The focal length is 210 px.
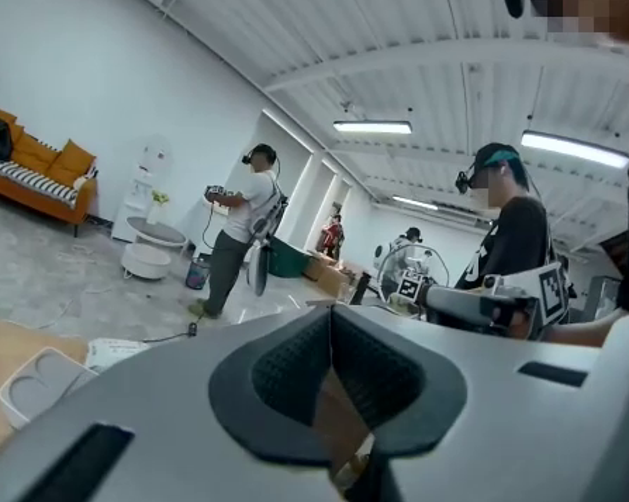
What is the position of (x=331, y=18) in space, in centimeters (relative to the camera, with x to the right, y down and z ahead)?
(12.2, -208.5, 121.7)

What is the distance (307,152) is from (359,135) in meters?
1.219

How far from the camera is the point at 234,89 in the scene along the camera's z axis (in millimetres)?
2447

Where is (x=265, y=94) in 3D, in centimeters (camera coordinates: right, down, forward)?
(-84.8, -248.3, 281.2)

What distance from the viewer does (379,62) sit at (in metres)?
1.408

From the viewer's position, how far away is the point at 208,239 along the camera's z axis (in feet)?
8.984

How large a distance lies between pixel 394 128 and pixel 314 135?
1925mm

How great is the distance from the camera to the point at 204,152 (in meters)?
2.606

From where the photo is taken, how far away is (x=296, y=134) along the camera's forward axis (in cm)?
364.1

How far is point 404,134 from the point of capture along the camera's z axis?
107.66 inches

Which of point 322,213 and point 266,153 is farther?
point 322,213

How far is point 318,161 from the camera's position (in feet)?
14.242

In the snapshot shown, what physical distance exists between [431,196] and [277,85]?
3.870 meters

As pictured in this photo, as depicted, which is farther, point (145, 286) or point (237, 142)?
point (237, 142)

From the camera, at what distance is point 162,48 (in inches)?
60.64

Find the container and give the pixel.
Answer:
(38, 381)

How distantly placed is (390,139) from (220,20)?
10.073ft

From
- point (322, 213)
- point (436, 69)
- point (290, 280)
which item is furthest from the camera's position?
point (322, 213)
